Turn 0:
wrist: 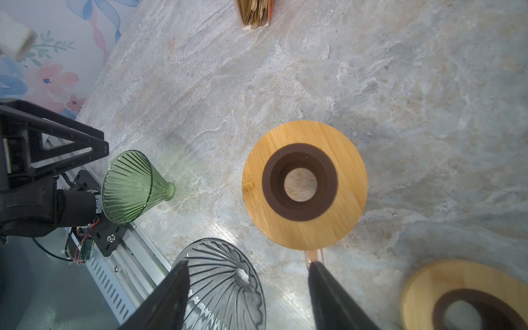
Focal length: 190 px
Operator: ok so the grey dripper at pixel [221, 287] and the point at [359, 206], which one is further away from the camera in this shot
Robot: Looks like the grey dripper at pixel [221, 287].
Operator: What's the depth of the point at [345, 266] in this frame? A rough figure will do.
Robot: Depth: 22 cm.
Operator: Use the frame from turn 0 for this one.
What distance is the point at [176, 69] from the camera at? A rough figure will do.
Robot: Close to 37 cm.
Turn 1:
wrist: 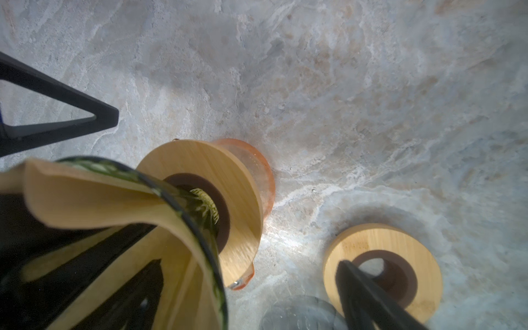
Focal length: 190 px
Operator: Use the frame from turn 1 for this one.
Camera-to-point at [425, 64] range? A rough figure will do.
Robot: Maybe 17 cm.
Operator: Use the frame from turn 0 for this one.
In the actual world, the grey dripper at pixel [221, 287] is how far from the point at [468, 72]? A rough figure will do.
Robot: It comes to 38 cm.
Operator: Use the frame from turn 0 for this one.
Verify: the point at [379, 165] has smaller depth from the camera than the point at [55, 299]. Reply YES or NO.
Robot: YES
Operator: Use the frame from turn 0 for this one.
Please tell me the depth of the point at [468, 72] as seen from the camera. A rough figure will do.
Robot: 23 cm from the camera.
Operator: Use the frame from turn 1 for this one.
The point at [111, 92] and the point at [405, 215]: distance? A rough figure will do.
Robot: It comes to 37 cm.
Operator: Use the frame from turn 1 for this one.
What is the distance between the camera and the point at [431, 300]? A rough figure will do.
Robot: It's roughly 17 cm from the lens.
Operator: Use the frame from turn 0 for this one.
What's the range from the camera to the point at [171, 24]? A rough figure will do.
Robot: 40 cm or so.
